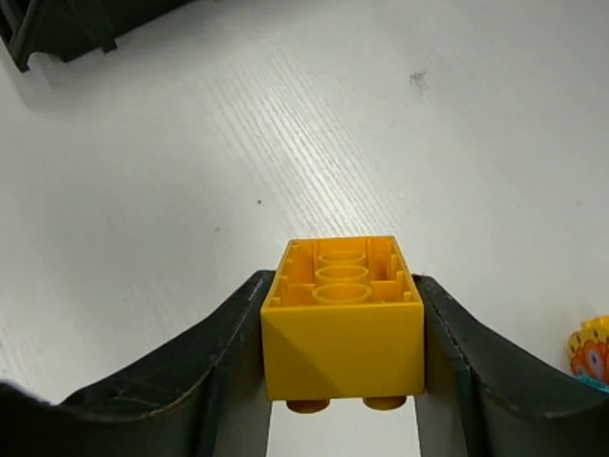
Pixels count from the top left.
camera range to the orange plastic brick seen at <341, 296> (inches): 4.9
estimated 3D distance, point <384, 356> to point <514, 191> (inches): 12.2
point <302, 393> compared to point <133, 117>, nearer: point <302, 393>
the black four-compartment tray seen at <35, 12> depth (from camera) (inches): 13.7
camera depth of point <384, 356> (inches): 4.4
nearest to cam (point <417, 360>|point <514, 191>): point <417, 360>
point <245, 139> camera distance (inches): 15.6
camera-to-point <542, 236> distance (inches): 15.1
